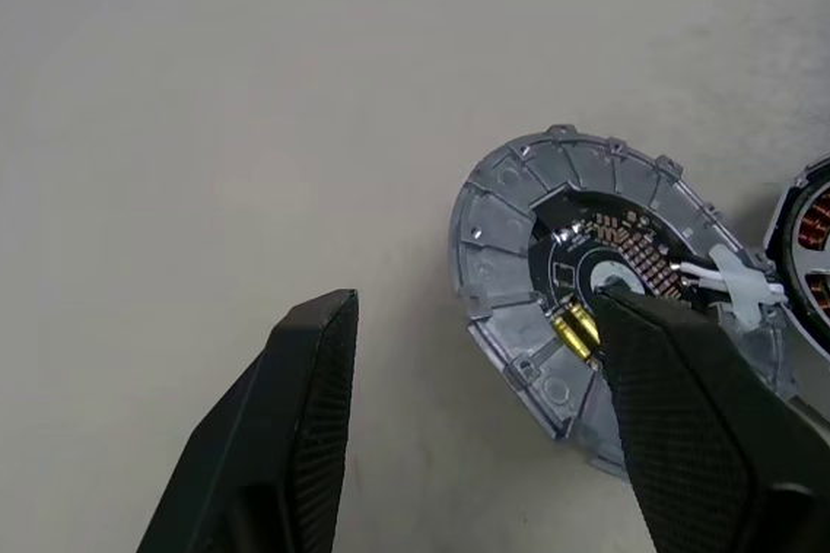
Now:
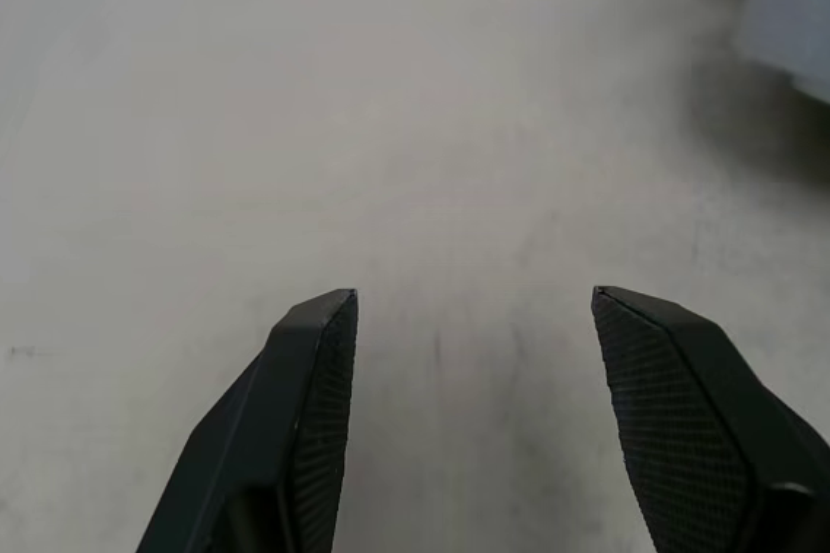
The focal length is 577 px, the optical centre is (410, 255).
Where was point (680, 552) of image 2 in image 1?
on the gripper
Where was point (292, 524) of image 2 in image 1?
on the gripper
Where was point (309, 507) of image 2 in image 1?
on the gripper
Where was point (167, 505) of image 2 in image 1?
on the gripper
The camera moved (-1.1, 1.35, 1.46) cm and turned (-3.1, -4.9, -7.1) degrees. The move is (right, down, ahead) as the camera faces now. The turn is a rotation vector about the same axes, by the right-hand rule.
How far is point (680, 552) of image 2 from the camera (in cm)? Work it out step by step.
In image 1: it moves with the camera, so can't triangulate
Depth by eye ≈ 7.1 cm
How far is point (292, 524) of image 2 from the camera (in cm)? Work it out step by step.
In image 1: it moves with the camera, so can't triangulate
Depth by eye ≈ 6.2 cm
